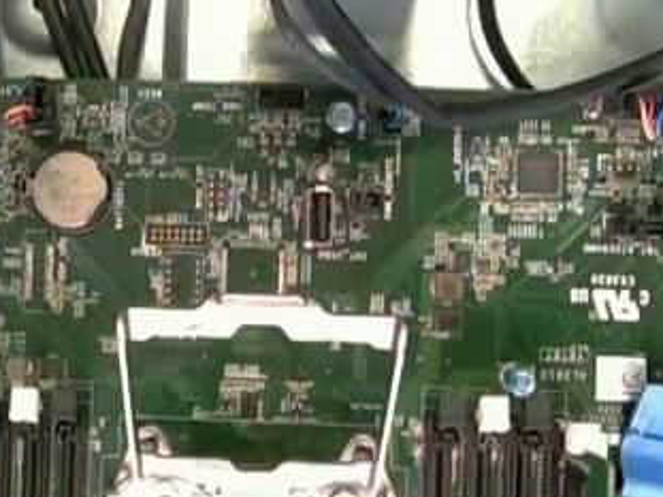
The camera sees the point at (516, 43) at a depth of 243mm.
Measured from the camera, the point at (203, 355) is 222mm away.
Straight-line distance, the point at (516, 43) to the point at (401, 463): 119mm.
